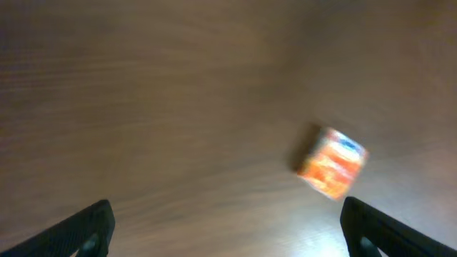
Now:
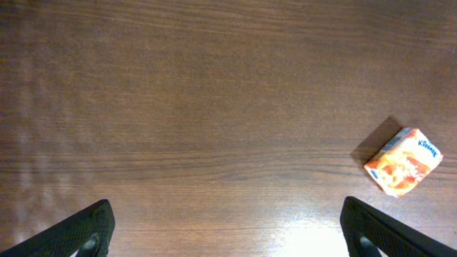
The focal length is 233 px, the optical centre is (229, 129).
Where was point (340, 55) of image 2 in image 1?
[242, 75]
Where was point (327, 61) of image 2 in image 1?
[230, 84]
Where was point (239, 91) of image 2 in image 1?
[146, 135]
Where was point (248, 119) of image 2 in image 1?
[163, 161]
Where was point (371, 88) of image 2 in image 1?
[282, 99]
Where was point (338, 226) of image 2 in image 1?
[289, 246]
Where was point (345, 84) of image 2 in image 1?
[255, 101]
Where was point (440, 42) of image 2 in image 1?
[335, 40]
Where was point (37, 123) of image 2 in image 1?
out of view
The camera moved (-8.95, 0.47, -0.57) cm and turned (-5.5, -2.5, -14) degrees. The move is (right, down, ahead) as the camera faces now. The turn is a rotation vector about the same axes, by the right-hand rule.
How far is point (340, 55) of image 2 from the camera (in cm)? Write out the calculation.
In image 1: (242, 75)
Lens distortion: small
Without the rotation = (242, 75) rotated by (5.5, 2.5, 14) degrees = (268, 57)
Shift in x = 268 - 340 = -72 px
Pixels from centre = 268 - 229 = 39 px
Depth = (focal length × move right - pixels from centre × move ahead) / shift = (233 × (-8.95) - 39 × (-0.57)) / (-72) = (-2085.35 - (-22.23)) / (-72) = -2063.12 / (-72) = 28.7 cm
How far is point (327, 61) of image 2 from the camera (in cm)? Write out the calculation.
In image 1: (230, 84)
Lens distortion: small
Without the rotation = (230, 84) rotated by (5.5, 2.5, 14) degrees = (254, 63)
Shift in x = 254 - 327 = -73 px
Pixels from centre = 254 - 229 = 25 px
Depth = (focal length × move right - pixels from centre × move ahead) / shift = (233 × (-8.95) - 25 × (-0.57)) / (-73) = (-2085.35 - (-14.25)) / (-73) = -2071.1 / (-73) = 28.4 cm
